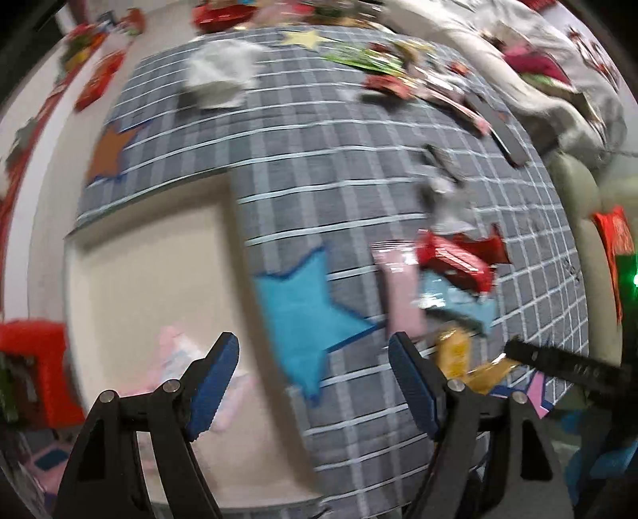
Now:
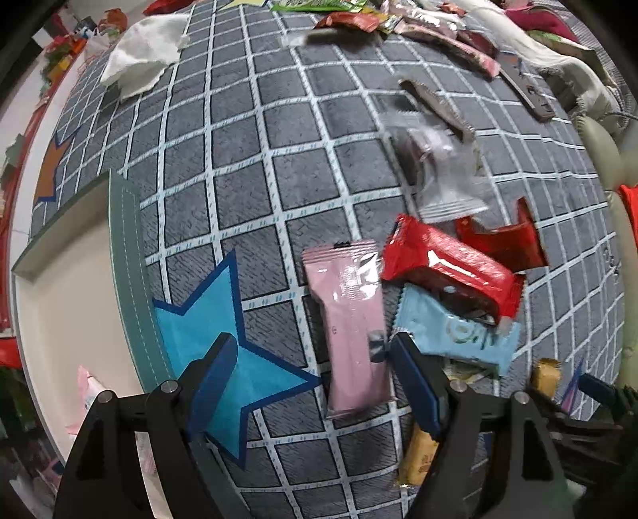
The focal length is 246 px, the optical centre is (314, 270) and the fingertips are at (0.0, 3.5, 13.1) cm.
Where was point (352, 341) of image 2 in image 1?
[400, 300]
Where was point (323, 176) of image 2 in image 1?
[379, 202]
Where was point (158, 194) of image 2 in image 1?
[256, 195]
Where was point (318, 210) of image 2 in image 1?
[377, 222]
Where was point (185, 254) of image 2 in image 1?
[284, 240]
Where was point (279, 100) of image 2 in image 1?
[347, 146]
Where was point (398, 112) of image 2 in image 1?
[421, 165]
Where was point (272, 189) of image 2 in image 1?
[346, 206]
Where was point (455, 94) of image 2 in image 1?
[457, 151]
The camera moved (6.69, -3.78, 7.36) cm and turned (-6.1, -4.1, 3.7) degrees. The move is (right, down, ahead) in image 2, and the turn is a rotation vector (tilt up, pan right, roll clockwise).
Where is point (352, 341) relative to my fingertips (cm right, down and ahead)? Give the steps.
Same point in image 1: (400, 300)
Lens distortion: small
With the camera's turn undone = (400, 300) rotated by (6.1, 4.1, -3.7) degrees = (421, 268)
Shift in y = 268 - 341 = -73 px
Pixels from centre = 268 - 270 = -2 px
Depth = (focal length × move down - pixels from centre × move ahead) / shift = (246 × (-3.78) - (-2) × 7.36) / (-73) = (-929.88 - (-14.72)) / (-73) = -915.16 / (-73) = 12.5 cm
Right of the camera = (x - centre x) × depth / focal length = (352 - 314) × 12.5 / 246 = 1.9 cm
Down from the camera = (y - centre y) × depth / focal length = (341 - 270) × 12.5 / 246 = 3.6 cm
From the fingertips = (right, down, depth) - fingertips = (1.9, 3.6, 12.5) - (0.0, 3.5, 13.1) = (1.9, 0.1, -0.6) cm
Would the fingertips close on that exact spot? maybe
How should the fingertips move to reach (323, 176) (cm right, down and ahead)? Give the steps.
Same point in image 1: (379, 202)
Lens distortion: small
With the camera's turn undone = (379, 202) rotated by (6.1, 4.1, -3.7) degrees = (395, 166)
Shift in x = 395 - 323 = 72 px
Pixels from centre = 395 - 314 = 81 px
Depth = (focal length × move right - pixels from centre × move ahead) / shift = (246 × 6.69 - 81 × 7.36) / 72 = (1645.74 - 596.16) / 72 = 1049.58 / 72 = 14.6 cm
Right of the camera ≈ 0.6 cm
Down from the camera ≈ -5.9 cm
From the fingertips = (right, down, depth) - fingertips = (0.6, -5.9, 14.6) - (0.0, 3.5, 13.1) = (0.6, -9.4, 1.5) cm
Would the fingertips close on that exact spot? no
